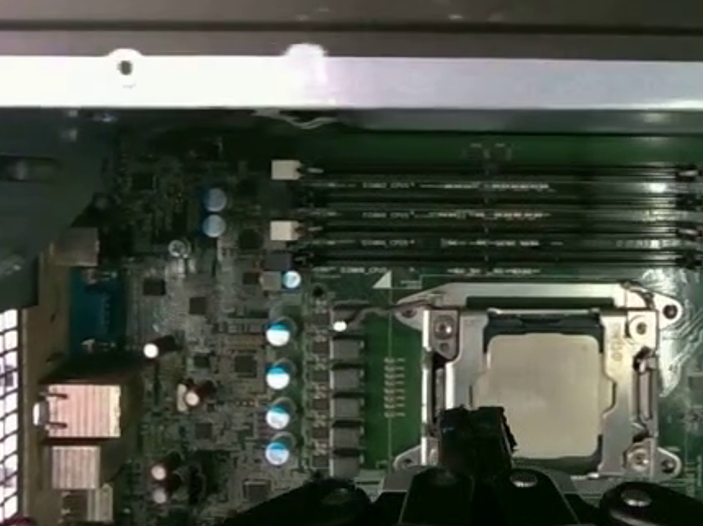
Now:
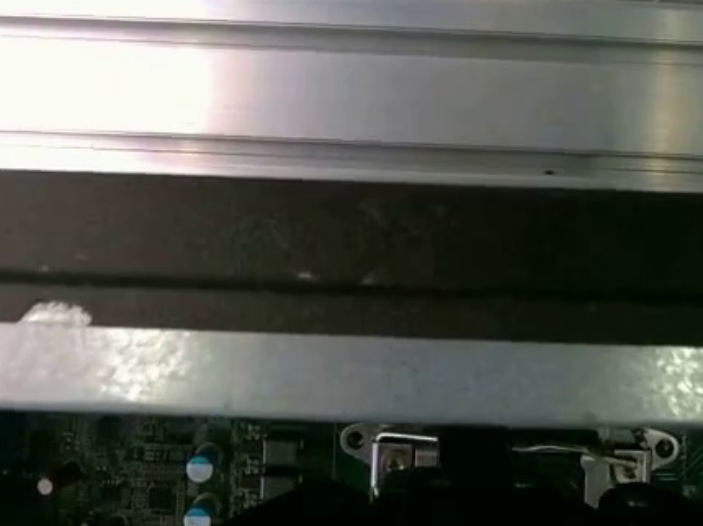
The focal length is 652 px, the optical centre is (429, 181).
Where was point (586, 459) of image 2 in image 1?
[603, 320]
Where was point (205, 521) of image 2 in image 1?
[284, 379]
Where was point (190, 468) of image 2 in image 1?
[270, 333]
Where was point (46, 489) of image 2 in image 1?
[152, 352]
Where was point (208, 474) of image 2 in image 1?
[285, 340]
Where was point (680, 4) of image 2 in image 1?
out of view
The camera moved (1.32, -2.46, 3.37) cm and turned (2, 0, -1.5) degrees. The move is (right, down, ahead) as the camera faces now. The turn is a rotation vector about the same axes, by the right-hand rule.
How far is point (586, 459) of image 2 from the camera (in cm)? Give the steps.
Match in image 1: (603, 320)
Lens distortion: small
With the camera's turn undone = (603, 320) rotated by (-2, 0, 1.5) degrees = (600, 349)
Parallax in y = 349 - 459 = -110 px
Pixels from centre = 349 - 181 = 168 px
Depth = (focal length · move down - pixels from centre · move ahead) / parallax = (652 · (-2.46) - 168 · 3.37) / (-110) = (-1603.92 - 566.16) / (-110) = -2170.08 / (-110) = 19.7 cm
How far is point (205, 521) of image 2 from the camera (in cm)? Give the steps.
Match in image 1: (284, 379)
Lens distortion: small
With the camera's turn undone = (284, 379) rotated by (-2, 0, 1.5) degrees = (277, 400)
Parallax in y = 400 - 521 = -121 px
Pixels from centre = 400 - 181 = 219 px
Depth = (focal length · move down - pixels from centre · move ahead) / parallax = (652 · (-2.46) - 219 · 3.37) / (-121) = (-1603.92 - 738.03) / (-121) = -2341.95 / (-121) = 19.4 cm
